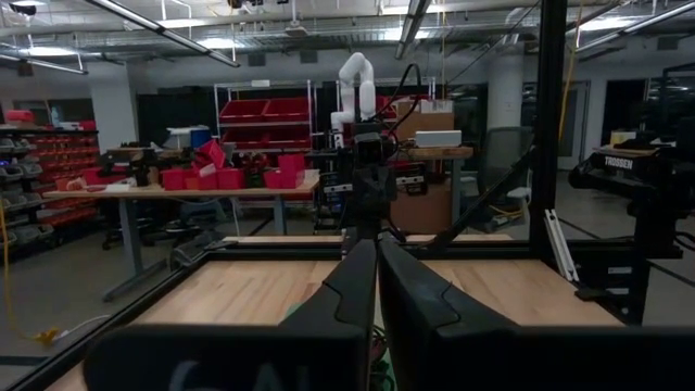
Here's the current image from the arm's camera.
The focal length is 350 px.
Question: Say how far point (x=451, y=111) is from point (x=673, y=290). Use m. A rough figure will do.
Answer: 2.1 m.

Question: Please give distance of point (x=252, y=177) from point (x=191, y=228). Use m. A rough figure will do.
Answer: 1.7 m.

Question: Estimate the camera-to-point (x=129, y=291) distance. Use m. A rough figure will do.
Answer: 2.8 m.

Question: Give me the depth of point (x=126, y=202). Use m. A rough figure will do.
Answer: 2.9 m.

